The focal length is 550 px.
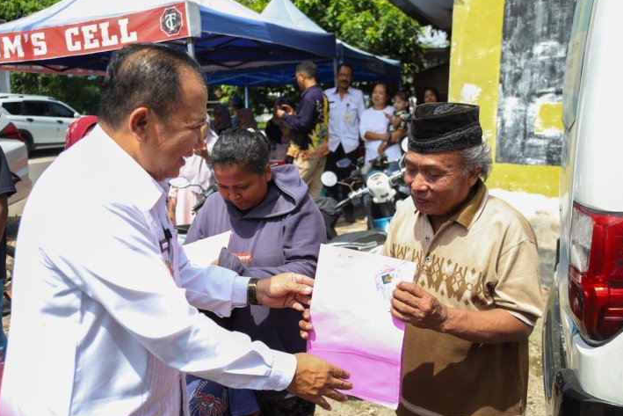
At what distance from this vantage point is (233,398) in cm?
214

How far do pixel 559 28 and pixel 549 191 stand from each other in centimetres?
141

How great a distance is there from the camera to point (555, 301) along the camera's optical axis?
2492mm

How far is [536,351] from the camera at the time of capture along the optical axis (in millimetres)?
4074

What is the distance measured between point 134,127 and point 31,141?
18.3 metres

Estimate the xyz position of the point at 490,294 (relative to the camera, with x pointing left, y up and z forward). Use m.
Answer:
(-0.60, -0.29, 1.83)

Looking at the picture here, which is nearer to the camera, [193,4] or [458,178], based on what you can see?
[458,178]

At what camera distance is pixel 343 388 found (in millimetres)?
1723

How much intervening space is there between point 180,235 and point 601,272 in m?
2.80

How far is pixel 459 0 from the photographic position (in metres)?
5.16

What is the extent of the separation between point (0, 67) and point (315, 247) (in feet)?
23.4

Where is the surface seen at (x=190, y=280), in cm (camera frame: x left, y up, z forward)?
(44, -26, 197)

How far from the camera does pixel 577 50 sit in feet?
7.43

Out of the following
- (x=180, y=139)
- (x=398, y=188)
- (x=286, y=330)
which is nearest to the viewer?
(x=180, y=139)

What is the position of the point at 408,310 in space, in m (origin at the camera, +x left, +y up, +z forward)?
(-0.29, -0.31, 1.64)

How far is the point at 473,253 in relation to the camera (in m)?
1.83

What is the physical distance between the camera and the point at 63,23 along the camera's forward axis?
586cm

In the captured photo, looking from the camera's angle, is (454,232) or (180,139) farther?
(454,232)

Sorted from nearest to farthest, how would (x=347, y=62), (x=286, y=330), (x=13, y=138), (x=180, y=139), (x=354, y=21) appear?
(x=180, y=139) → (x=286, y=330) → (x=13, y=138) → (x=347, y=62) → (x=354, y=21)

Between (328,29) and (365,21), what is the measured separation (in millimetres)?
1264

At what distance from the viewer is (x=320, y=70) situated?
1263cm

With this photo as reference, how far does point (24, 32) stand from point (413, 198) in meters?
5.76

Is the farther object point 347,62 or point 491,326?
point 347,62
